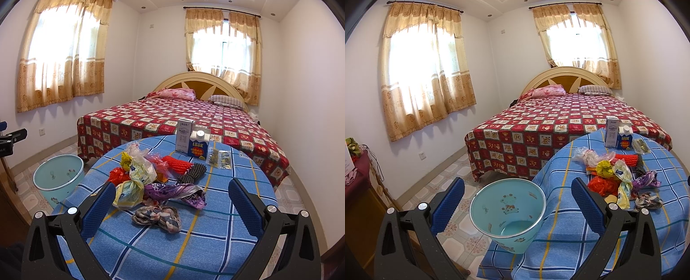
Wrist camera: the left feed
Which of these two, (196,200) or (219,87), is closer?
(196,200)

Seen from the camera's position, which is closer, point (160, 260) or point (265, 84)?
point (160, 260)

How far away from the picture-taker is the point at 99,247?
0.16 meters

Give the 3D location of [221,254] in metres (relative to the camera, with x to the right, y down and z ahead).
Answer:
(0.086, 0.198, 0.166)

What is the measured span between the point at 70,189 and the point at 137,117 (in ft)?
2.56

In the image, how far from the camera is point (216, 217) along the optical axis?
264 millimetres

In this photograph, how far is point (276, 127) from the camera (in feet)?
6.92

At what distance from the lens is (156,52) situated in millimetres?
2555

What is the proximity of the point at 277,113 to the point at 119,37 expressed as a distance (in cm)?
346.4

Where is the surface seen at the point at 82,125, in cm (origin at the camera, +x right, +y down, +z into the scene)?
(-83.0, -14.2, 108.2)

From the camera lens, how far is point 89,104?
6.362 feet

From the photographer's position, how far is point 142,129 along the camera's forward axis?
85.9 centimetres

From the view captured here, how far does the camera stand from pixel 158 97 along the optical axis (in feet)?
7.70

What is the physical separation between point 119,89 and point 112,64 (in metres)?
0.57

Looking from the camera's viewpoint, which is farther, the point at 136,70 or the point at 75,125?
the point at 136,70

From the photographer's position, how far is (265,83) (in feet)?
6.75

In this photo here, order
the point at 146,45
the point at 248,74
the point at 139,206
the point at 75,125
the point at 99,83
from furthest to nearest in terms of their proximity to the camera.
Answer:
the point at 146,45
the point at 248,74
the point at 99,83
the point at 75,125
the point at 139,206

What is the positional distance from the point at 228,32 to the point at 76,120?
3.15 metres

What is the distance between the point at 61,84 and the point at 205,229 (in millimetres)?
2076

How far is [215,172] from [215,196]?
11.3cm

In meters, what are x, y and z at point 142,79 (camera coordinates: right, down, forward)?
(-0.656, -1.344, 2.843)

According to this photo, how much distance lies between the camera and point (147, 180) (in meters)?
0.30

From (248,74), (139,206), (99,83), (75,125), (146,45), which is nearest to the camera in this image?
(139,206)
